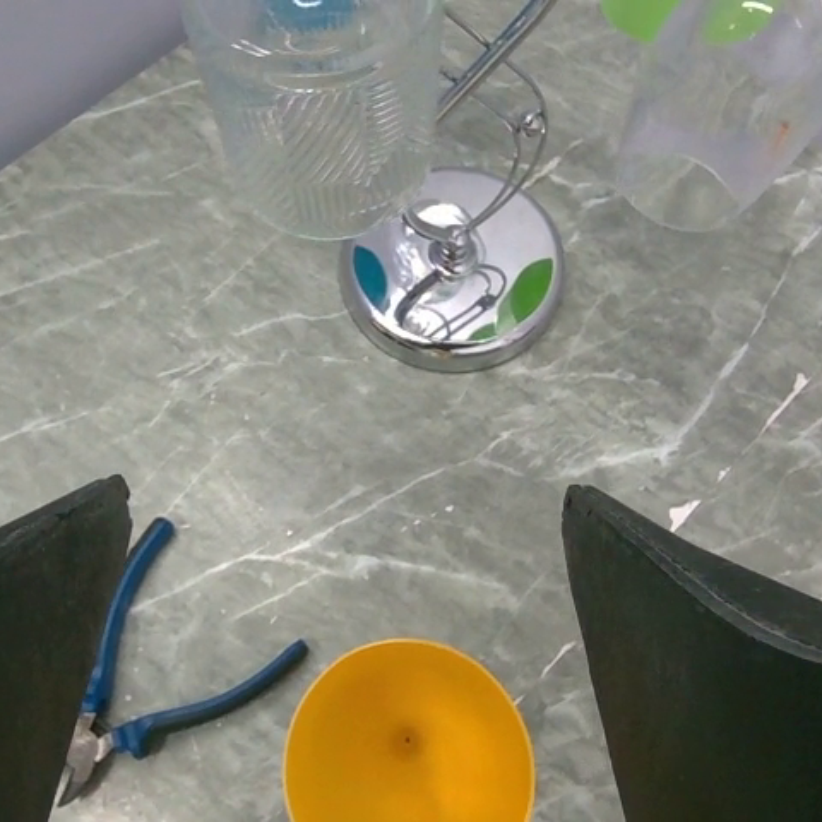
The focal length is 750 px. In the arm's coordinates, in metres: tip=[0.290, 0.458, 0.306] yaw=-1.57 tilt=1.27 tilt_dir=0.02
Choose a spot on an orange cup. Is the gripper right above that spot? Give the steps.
Orange cup: pixel (408, 749)
Going straight down, the gripper lands at: (390, 643)
Offset right in the picture: about 0.009 m
Offset up in the picture: about -0.053 m
Picture right, in the arm's axes = (cos(yaw), sin(yaw)) = (cos(-1.57), sin(-1.57)) = (0.001, -1.000)
Picture up, in the arm's axes = (-sin(yaw), cos(yaw)) = (1.000, 0.001)
Move = offset right * picture right + offset up * picture up = 0.009 * (0.001, -1.000) + (-0.053) * (1.000, 0.001) = (-0.053, -0.009) m
Goal = tip + move = (0.290, 0.458) + (-0.053, -0.009) = (0.237, 0.449) m
Distance to move = sqrt((-0.053)^2 + (-0.009)^2) = 0.054 m
Lined up (within 0.02 m)? 0.054 >= 0.02, so no
